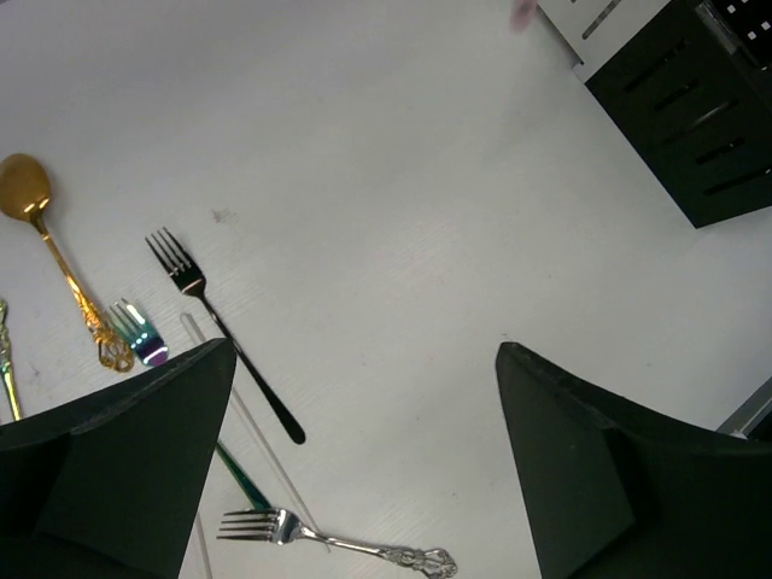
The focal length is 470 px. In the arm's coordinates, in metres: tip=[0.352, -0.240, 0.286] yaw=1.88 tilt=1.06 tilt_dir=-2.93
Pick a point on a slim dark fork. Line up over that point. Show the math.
Slim dark fork: at (186, 274)
Where the gripper would land: (322, 367)
Offset right in the image ≈ -0.116 m
Offset up in the image ≈ 0.077 m
Image right, in the arm's axes = (cos(yaw), sin(yaw)) = (cos(1.88), sin(1.88)) = (-0.304, 0.953)
Image up, in the arm's axes = (-sin(yaw), cos(yaw)) = (-0.953, -0.304)
Move = offset right · image right + offset up · image up = -0.116 · (-0.304, 0.953) + 0.077 · (-0.953, -0.304) = (-0.038, -0.134) m
Target = tip + move = (0.352, -0.240) + (-0.038, -0.134) = (0.314, -0.374) m
Length of the move = √((-0.038)² + (-0.134)²) = 0.139 m
Lined up already (within 0.02 m)? 0.139 ≥ 0.02, so no
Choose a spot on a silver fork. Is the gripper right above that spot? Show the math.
Silver fork: at (272, 525)
Where the gripper would land: (322, 367)
Offset right in the image ≈ -0.038 m
Offset up in the image ≈ -0.129 m
Image right, in the arm's axes = (cos(yaw), sin(yaw)) = (cos(1.88), sin(1.88)) = (-0.304, 0.953)
Image up, in the arm's axes = (-sin(yaw), cos(yaw)) = (-0.953, -0.304)
Move = offset right · image right + offset up · image up = -0.038 · (-0.304, 0.953) + (-0.129) · (-0.953, -0.304) = (0.134, 0.003) m
Target = tip + move = (0.352, -0.240) + (0.134, 0.003) = (0.486, -0.237) m
Length of the move = √(0.134² + 0.003²) = 0.134 m
Lined up (within 0.02 m)? 0.134 ≥ 0.02, so no
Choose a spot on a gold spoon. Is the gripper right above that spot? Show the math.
Gold spoon: at (25, 187)
Where the gripper would land: (322, 367)
Offset right in the image ≈ -0.241 m
Offset up in the image ≈ 0.140 m
Image right, in the arm's axes = (cos(yaw), sin(yaw)) = (cos(1.88), sin(1.88)) = (-0.304, 0.953)
Image up, in the arm's axes = (-sin(yaw), cos(yaw)) = (-0.953, -0.304)
Move = offset right · image right + offset up · image up = -0.241 · (-0.304, 0.953) + 0.140 · (-0.953, -0.304) = (-0.060, -0.272) m
Target = tip + move = (0.352, -0.240) + (-0.060, -0.272) = (0.292, -0.512) m
Length of the move = √((-0.060)² + (-0.272)²) = 0.279 m
Lined up (within 0.02 m)? 0.279 ≥ 0.02, so no
